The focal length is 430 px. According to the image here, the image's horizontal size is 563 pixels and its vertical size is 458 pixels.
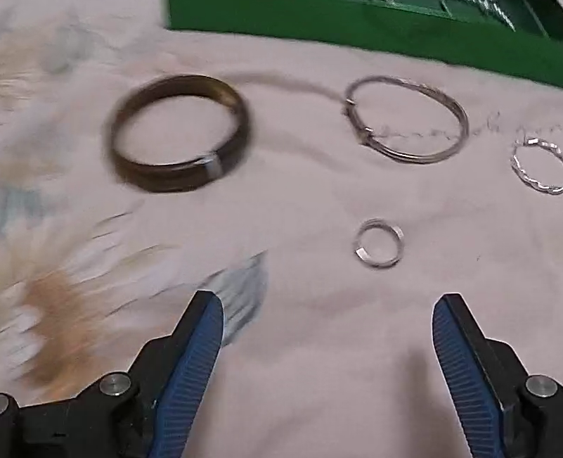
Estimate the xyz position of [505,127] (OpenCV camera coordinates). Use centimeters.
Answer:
(12.6, -5.6, 21.7)

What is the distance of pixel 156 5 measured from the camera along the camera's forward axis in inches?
11.79

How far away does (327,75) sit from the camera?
241mm

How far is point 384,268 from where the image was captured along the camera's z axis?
166 mm

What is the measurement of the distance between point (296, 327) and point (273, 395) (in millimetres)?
26

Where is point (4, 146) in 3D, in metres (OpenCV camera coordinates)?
(-0.155, -0.041, 0.202)

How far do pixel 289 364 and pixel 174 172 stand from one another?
97mm

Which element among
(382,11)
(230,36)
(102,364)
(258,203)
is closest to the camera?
(102,364)

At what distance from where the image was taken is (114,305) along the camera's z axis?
152 millimetres

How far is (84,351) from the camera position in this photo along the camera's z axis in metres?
0.141

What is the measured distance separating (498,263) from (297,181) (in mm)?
95

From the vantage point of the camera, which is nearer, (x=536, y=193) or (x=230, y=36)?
(x=536, y=193)

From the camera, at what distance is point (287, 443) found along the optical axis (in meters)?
0.127

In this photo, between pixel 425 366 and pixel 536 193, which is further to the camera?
pixel 536 193

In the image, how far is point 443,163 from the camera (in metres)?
0.200

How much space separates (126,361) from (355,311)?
0.084 meters

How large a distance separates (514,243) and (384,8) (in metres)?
0.163

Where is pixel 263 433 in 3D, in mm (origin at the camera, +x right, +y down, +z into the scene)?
(-7, 66, 129)

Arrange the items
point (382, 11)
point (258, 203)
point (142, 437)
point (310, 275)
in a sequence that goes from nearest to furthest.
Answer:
point (142, 437)
point (310, 275)
point (258, 203)
point (382, 11)

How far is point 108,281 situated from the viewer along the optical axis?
0.158m

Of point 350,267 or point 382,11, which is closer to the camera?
point 350,267

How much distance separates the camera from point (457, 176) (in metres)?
0.196

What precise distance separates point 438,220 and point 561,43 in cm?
16.6
